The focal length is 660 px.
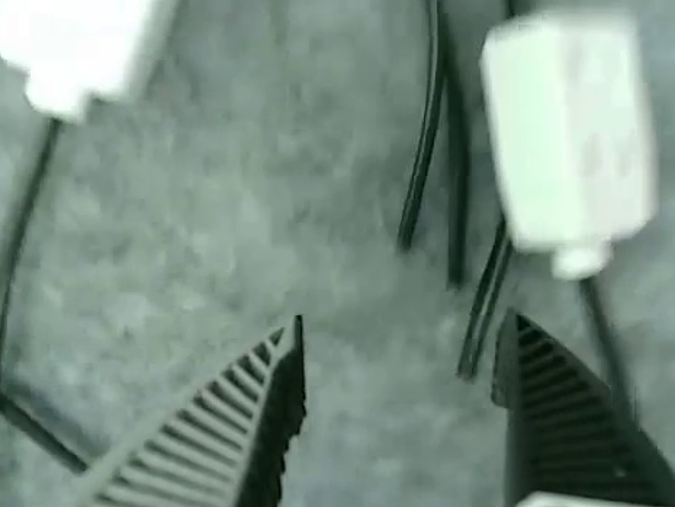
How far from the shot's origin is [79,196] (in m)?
0.13

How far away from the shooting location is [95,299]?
134mm

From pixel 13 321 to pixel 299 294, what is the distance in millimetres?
57

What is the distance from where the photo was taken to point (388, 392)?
0.14m

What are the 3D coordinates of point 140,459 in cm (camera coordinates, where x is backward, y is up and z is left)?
(-8.9, -2.7, 2.6)

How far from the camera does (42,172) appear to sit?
12.5cm

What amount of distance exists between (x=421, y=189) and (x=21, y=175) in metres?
0.08

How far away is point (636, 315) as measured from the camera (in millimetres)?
137

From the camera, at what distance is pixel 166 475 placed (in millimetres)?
86

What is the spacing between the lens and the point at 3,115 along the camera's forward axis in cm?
12.8

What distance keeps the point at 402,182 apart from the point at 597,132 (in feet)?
0.12

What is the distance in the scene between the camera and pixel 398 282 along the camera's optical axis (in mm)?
131

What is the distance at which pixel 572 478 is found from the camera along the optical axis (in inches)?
3.28

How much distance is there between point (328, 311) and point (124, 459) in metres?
0.05

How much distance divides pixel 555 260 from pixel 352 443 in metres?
0.06

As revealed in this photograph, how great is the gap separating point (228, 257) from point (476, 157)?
2.07 inches

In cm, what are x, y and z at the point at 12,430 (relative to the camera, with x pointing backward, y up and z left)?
(-14.0, -3.6, 6.6)

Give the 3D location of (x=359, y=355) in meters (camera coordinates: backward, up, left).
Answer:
(-0.134, -0.020, -0.004)
